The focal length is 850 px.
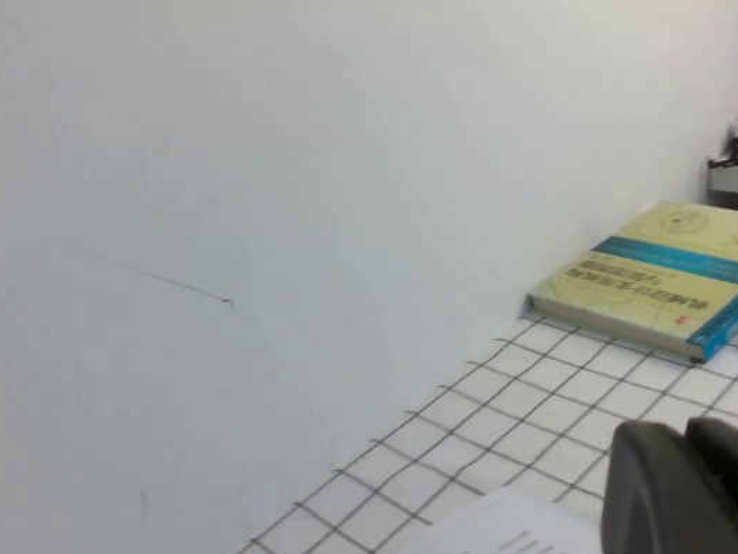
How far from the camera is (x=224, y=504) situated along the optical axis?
2.033 ft

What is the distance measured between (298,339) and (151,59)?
0.237 meters

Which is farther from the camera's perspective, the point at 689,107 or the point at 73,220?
the point at 689,107

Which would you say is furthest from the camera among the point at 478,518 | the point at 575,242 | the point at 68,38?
the point at 575,242

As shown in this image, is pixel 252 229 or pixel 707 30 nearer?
pixel 252 229

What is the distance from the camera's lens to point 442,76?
68.4 centimetres

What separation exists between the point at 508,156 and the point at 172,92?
1.181ft

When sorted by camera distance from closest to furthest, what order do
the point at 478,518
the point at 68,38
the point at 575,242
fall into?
the point at 68,38 → the point at 478,518 → the point at 575,242

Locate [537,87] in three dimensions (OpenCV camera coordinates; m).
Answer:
(0.153, -0.173, 0.781)

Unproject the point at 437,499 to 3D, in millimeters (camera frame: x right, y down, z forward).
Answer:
(55, 179, 688)

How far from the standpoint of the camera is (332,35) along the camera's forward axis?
591 millimetres

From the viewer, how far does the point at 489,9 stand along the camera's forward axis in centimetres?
70.7

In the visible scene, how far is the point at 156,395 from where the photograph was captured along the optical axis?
0.555m

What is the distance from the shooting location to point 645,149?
0.956 meters

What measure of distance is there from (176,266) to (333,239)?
13.9 cm

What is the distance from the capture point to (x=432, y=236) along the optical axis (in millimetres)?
723

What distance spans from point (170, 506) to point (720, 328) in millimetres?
513

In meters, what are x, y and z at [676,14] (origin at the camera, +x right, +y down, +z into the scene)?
(0.330, -0.282, 0.930)

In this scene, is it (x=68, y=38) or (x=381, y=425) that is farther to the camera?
(x=381, y=425)

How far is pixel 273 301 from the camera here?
1.998ft

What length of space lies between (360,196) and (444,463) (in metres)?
0.244

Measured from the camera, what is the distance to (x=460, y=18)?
2.242 ft

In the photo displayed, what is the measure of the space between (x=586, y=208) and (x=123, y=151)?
54.4 cm
